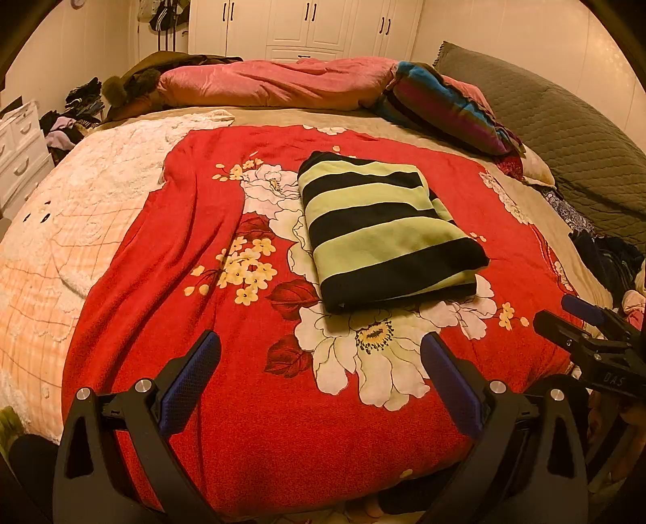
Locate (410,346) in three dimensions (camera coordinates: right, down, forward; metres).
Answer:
(0.092, 0.084, 0.235)

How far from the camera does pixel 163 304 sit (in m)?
0.221

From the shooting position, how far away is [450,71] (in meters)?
1.305

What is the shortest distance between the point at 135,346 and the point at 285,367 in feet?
0.506

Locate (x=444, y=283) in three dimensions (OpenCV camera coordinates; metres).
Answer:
(0.141, 0.021, 0.257)

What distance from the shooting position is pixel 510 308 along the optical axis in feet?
0.902

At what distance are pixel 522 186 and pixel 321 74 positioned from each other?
880 mm

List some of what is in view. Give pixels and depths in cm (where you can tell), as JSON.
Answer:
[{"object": "green-and-black striped garment", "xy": [384, 229], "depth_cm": 25.8}, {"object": "striped blanket roll", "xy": [448, 108], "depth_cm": 64.1}, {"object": "pink quilt", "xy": [274, 82], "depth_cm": 67.5}, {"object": "grey padded headboard", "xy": [565, 133]}, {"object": "red floral blanket", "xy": [250, 423], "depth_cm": 17.3}]

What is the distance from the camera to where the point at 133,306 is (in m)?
0.207

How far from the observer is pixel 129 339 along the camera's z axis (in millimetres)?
185

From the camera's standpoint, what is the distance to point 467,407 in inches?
2.48

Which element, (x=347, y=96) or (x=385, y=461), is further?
(x=347, y=96)

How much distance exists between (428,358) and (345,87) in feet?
2.962

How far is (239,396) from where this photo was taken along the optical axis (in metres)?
0.187

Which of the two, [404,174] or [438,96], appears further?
[438,96]

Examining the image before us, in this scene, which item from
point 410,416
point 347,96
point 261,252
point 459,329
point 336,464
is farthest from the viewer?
point 347,96

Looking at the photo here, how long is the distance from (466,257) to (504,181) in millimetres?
682

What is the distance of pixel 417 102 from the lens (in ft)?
2.195
